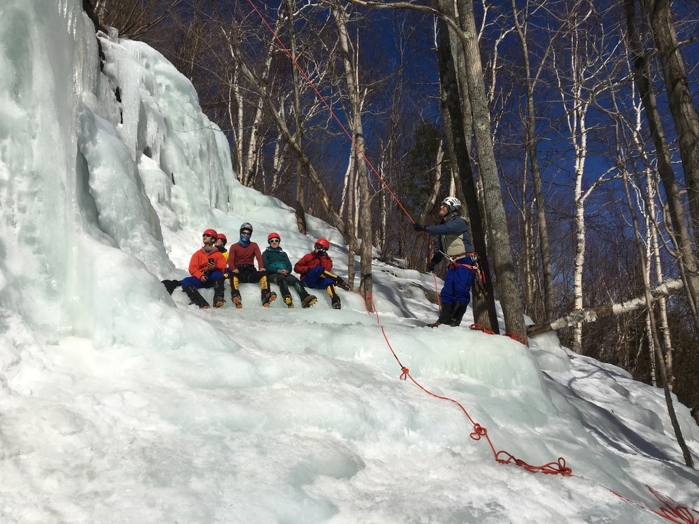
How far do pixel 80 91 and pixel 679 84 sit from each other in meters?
6.62

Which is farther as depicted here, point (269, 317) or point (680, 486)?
point (269, 317)

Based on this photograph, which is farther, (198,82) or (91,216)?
(198,82)

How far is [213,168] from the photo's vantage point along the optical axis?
1084 centimetres

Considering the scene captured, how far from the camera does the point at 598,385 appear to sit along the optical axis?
6.99 m

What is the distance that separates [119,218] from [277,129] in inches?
516

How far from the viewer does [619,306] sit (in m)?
6.59

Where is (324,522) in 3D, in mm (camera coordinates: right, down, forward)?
(-99, 1040, 1972)

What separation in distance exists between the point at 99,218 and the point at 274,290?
228cm

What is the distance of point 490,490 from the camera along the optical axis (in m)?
2.37

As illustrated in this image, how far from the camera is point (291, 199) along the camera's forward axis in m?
24.3

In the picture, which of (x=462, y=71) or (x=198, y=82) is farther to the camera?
(x=198, y=82)

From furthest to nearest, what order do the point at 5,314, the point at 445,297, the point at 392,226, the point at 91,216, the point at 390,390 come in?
the point at 392,226
the point at 445,297
the point at 91,216
the point at 390,390
the point at 5,314

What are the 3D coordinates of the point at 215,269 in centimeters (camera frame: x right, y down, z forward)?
(-167, 9, 616)

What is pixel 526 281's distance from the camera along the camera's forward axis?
13453 mm

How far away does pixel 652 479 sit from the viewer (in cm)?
361

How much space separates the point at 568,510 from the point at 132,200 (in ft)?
16.9

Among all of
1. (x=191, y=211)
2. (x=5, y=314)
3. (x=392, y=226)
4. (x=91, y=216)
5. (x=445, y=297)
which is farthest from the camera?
(x=392, y=226)

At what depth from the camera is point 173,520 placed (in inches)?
69.1

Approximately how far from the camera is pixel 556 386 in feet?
18.9

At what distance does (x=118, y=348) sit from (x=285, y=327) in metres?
1.52

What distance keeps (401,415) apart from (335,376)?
21.0 inches

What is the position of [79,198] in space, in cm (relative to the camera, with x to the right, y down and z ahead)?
(-215, -51, 395)
